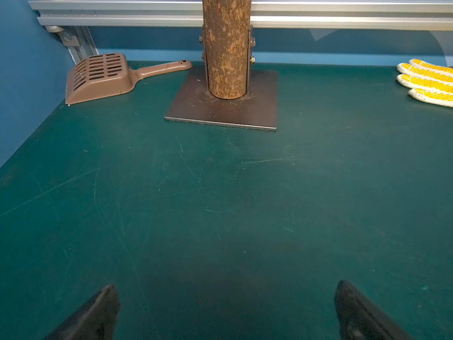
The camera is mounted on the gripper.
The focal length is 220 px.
fingertips → the metal base plate at <251, 111> - 21 cm.
